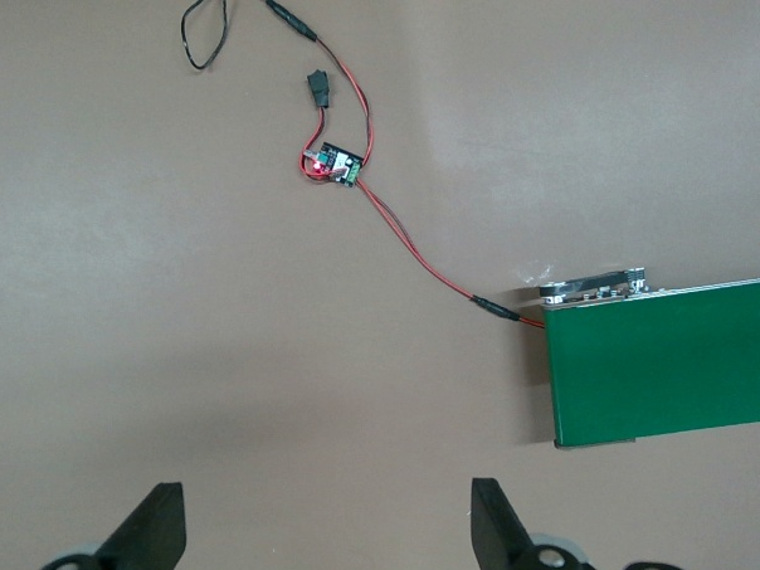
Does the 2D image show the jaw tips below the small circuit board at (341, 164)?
Yes.
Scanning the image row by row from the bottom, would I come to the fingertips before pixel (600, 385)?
Yes.
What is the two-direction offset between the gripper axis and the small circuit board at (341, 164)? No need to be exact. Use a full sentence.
Aligning the claw with the small circuit board at (341, 164) in gripper coordinates takes 0.01 m left and 0.19 m up.
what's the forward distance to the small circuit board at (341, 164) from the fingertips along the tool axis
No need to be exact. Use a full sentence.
Counting only the direction the gripper points, the small circuit board is ahead of the jaw tips by 0.40 m.
